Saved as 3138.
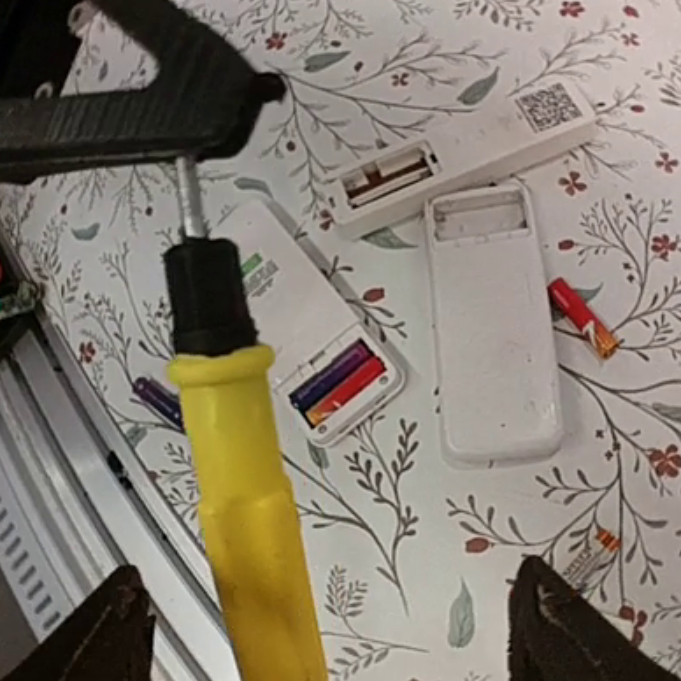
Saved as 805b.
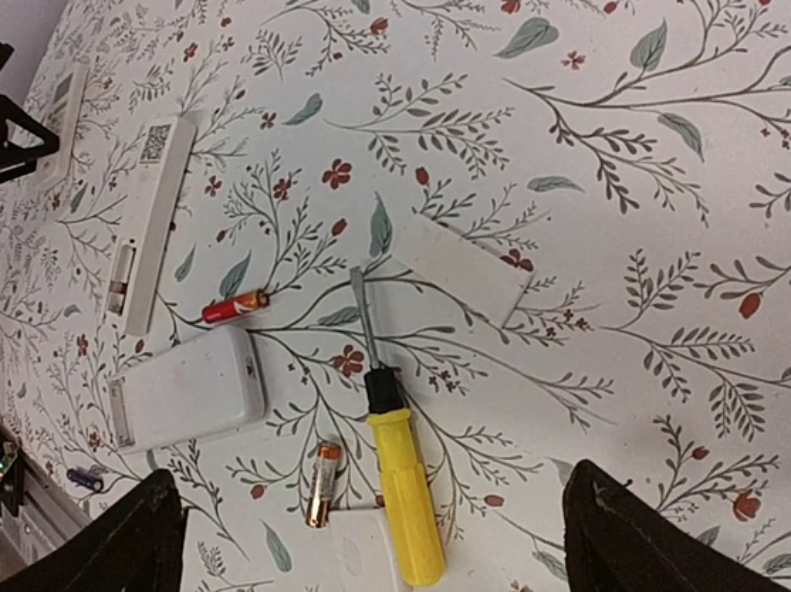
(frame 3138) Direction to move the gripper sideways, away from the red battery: left.
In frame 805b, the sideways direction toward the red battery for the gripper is left.
